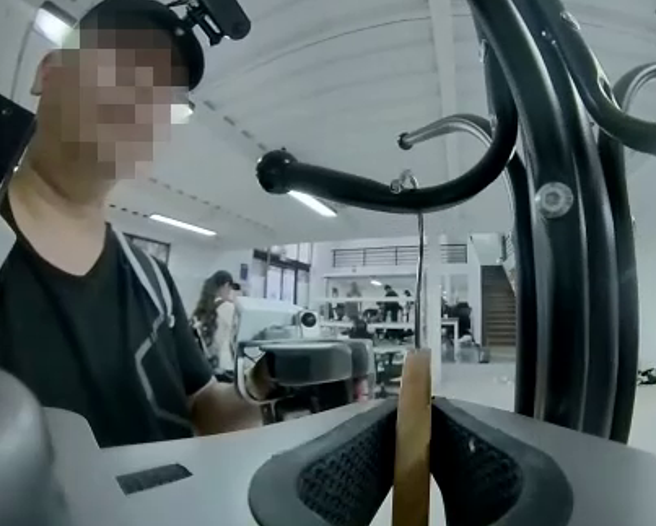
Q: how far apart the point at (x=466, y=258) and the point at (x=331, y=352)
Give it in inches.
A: About 234.6 in.
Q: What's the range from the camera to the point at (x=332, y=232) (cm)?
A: About 516.8 cm.
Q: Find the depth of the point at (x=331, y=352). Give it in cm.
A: About 17.3 cm.
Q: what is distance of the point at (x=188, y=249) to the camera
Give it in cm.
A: About 502.7 cm.
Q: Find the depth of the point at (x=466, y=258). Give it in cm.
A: About 518.1 cm.
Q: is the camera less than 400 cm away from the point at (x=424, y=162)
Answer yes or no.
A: Yes.
